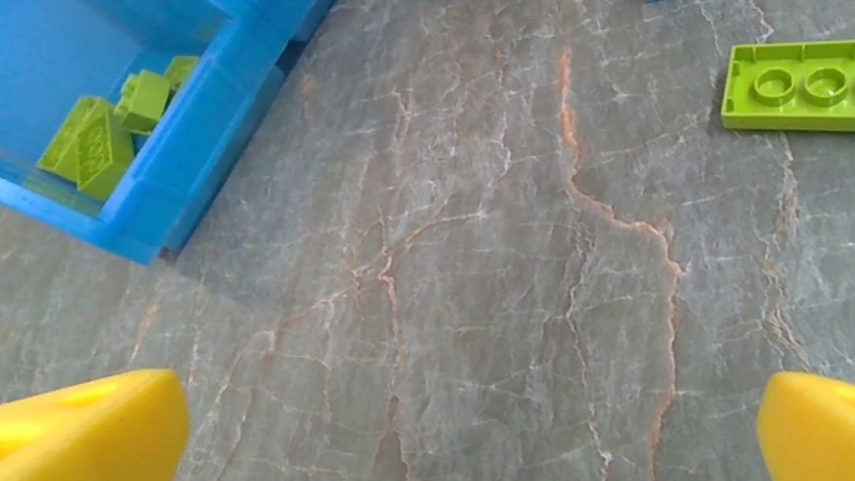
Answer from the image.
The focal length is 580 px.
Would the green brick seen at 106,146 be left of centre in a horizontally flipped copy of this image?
no
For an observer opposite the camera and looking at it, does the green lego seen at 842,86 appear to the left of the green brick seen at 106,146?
yes
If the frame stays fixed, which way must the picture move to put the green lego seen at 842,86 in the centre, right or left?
left
